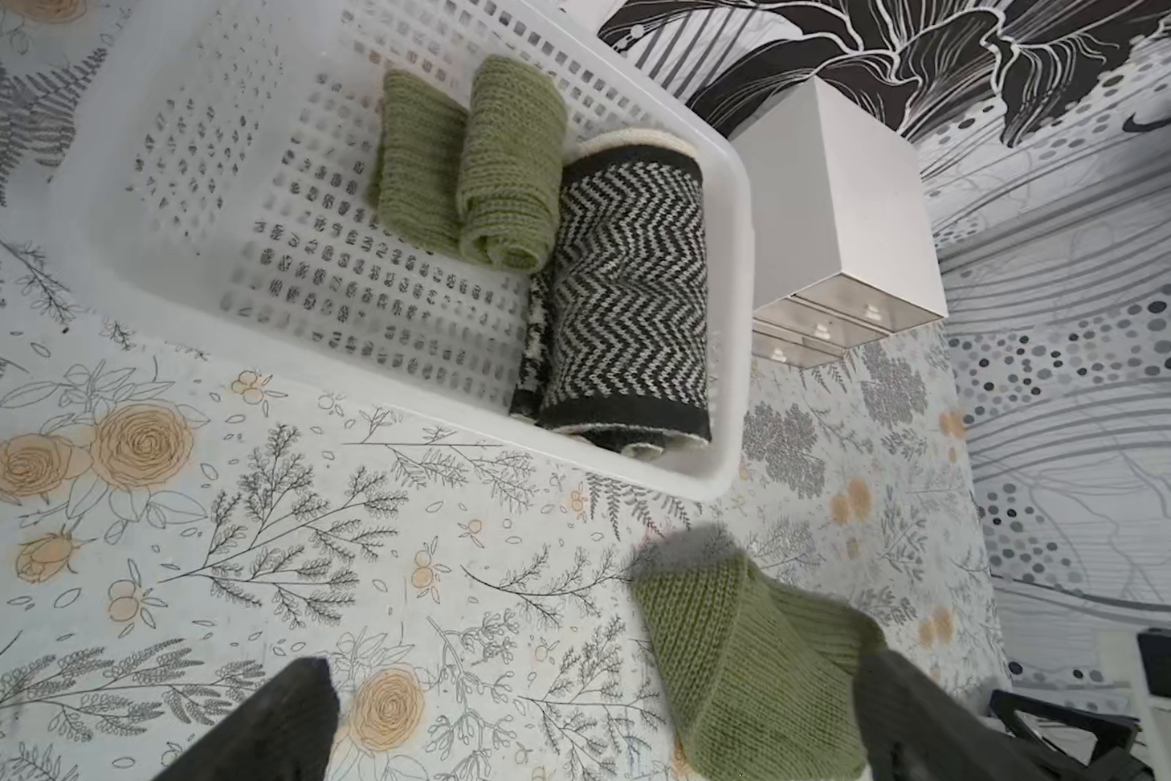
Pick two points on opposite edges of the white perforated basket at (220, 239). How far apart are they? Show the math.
True size ~ 36.3 cm
Edges: (109, 55), (750, 272)
Size in the image = sqrt((750 - 109)**2 + (272 - 55)**2) = 677 px
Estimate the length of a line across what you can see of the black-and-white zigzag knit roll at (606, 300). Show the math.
True size ~ 10.6 cm
Edges: (550, 300), (706, 300)
Size in the image = 706 - 550 = 156 px
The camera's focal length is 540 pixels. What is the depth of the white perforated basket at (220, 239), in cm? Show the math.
Distance = focal length * true size / size in the image = 540 * 36.3 / 677 = 29.0 cm
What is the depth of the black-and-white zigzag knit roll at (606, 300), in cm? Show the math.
Distance = focal length * true size / size in the image = 540 * 10.6 / 156 = 36.7 cm
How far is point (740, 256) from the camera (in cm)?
40.2
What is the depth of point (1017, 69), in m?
0.547
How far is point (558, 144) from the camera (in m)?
0.366
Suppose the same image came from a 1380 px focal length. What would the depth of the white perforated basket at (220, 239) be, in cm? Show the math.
Distance = focal length * true size / size in the image = 1380 * 36.3 / 677 = 74.0 cm
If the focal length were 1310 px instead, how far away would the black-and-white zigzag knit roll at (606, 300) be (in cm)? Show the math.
Distance = focal length * true size / size in the image = 1310 * 10.6 / 156 = 89.0 cm
